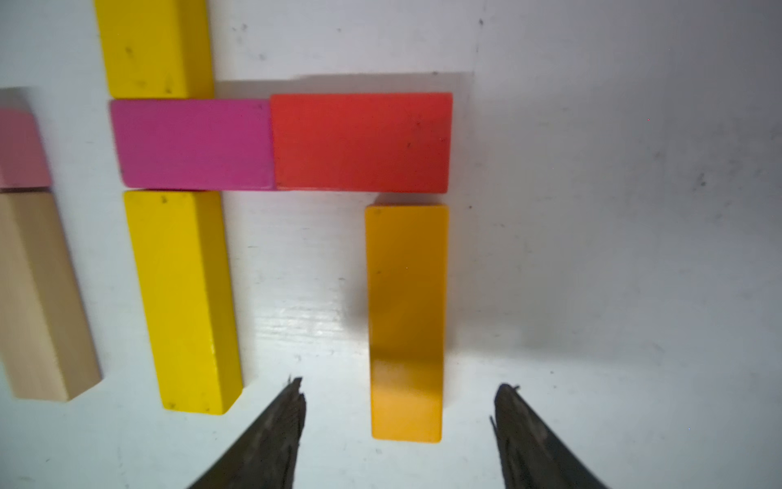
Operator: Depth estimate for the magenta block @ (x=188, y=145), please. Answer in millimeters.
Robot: 99 millimeters from the camera.
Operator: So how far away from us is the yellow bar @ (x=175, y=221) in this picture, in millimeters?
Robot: About 106 millimeters from the camera.
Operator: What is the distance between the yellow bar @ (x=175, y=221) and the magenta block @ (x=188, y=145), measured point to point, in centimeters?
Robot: Looks like 2.8 centimeters.
